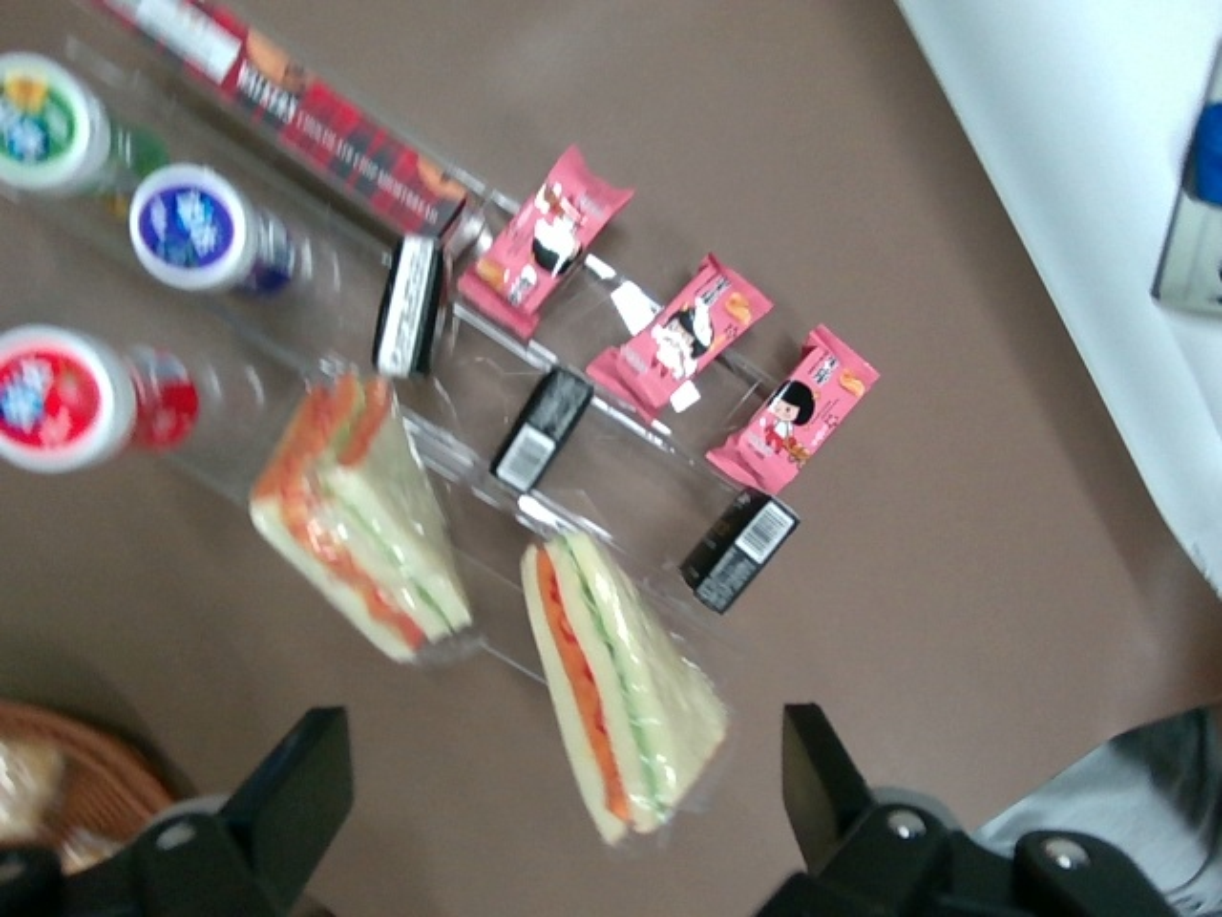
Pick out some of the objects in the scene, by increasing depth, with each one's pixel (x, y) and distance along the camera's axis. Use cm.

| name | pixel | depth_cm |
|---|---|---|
| wrapped sandwich | [344, 495] | 29.1 |
| bottle with white cap | [69, 402] | 29.4 |
| wrapped sandwich | [640, 725] | 33.2 |
| bottle with white cap | [58, 138] | 34.2 |
| bottle with white cap | [191, 228] | 35.1 |
| small black box | [415, 285] | 39.1 |
| small black box | [547, 421] | 40.5 |
| small black box | [732, 553] | 42.3 |
| pink candy packet | [552, 230] | 47.1 |
| pink candy packet | [718, 304] | 48.7 |
| pink candy packet | [804, 411] | 50.0 |
| brown wicker basket | [109, 789] | 50.7 |

